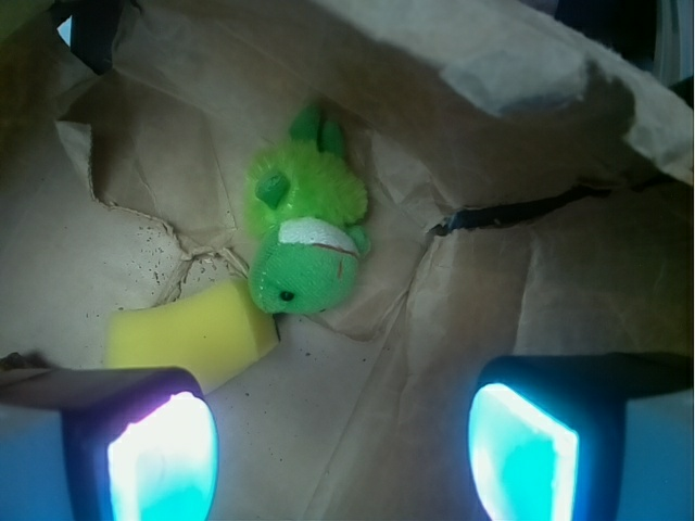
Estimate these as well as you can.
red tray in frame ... Nope.
green animal in frame ... Yep.
